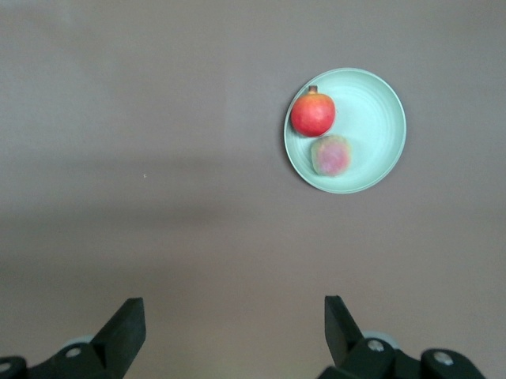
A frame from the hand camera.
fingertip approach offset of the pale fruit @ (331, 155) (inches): 15.2
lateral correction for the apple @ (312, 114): right
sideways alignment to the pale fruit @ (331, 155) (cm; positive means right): 15.0
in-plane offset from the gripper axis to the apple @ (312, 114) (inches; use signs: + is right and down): 4.5, -5.9
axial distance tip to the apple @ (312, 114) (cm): 38.5
